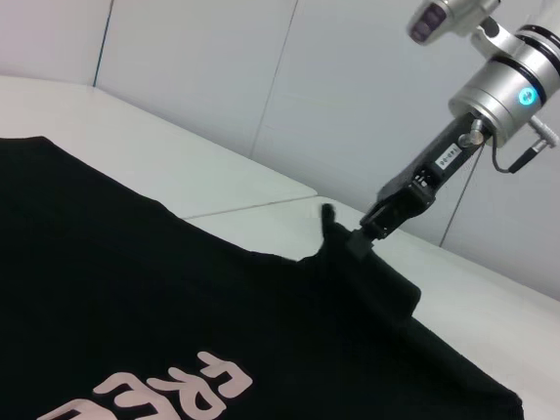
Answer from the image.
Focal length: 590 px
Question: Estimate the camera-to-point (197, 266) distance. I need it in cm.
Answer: I'd estimate 56.0 centimetres.

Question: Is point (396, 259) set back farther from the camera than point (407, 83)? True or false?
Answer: False.

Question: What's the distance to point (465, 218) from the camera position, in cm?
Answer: Around 92.1 centimetres.

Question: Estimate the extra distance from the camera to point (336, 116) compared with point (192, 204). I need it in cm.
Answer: The gap is 25.9 centimetres.

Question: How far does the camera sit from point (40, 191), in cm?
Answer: Its depth is about 60.7 centimetres.

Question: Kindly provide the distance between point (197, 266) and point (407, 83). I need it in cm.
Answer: Best guess: 53.1 centimetres.

